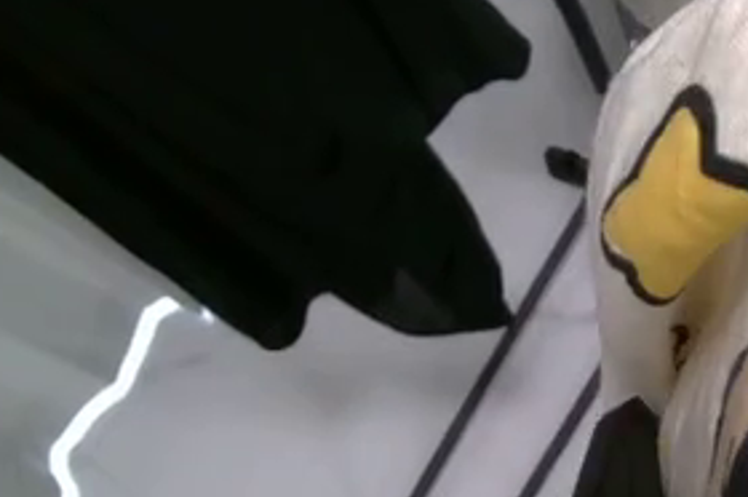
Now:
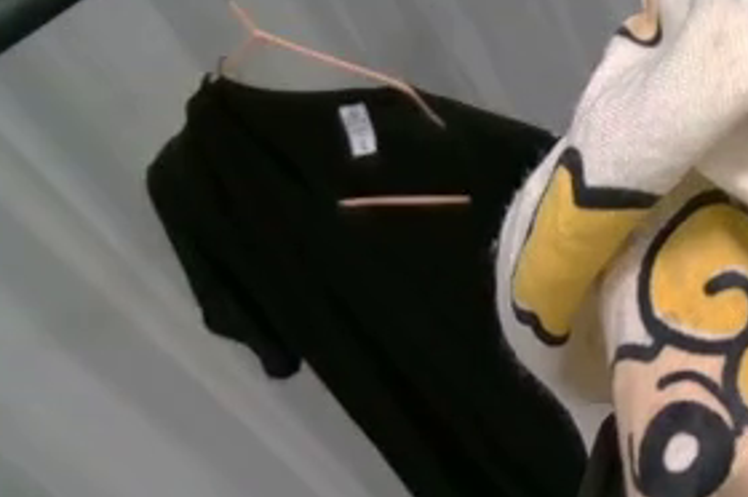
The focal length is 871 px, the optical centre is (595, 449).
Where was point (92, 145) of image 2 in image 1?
out of view
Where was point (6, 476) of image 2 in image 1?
out of view
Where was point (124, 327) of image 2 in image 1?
out of view
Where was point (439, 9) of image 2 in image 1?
out of view
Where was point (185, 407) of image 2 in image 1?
out of view
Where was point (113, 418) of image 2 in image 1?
out of view
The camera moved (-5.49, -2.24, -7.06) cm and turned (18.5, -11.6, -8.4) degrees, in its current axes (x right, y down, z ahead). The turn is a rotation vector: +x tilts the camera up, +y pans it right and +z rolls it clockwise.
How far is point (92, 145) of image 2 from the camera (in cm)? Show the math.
In image 1: out of view, so can't triangulate
Depth by eye ≈ 111.7 cm
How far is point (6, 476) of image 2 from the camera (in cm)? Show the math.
In image 1: out of view, so can't triangulate
Depth by eye ≈ 120.6 cm
